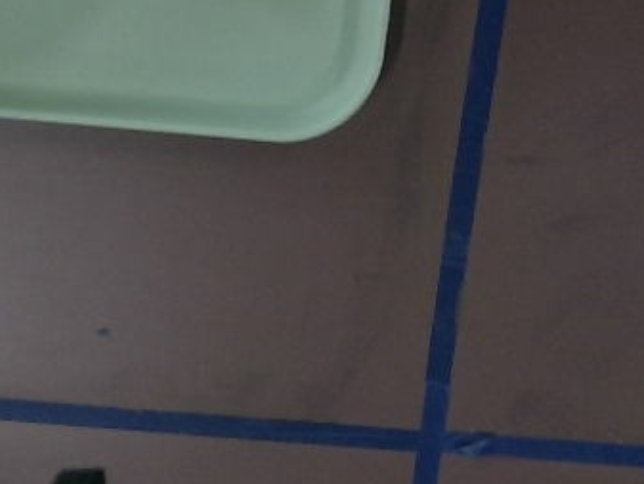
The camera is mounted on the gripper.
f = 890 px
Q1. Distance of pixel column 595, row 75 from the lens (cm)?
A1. 31.5 centimetres.

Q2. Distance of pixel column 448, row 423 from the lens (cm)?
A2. 36.1 centimetres.

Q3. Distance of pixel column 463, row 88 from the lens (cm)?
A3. 31.6 centimetres.

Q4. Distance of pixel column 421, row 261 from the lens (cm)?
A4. 33.7 centimetres.

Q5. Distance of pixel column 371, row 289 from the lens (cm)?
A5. 34.1 centimetres.

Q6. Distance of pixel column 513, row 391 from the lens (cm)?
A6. 35.7 centimetres.

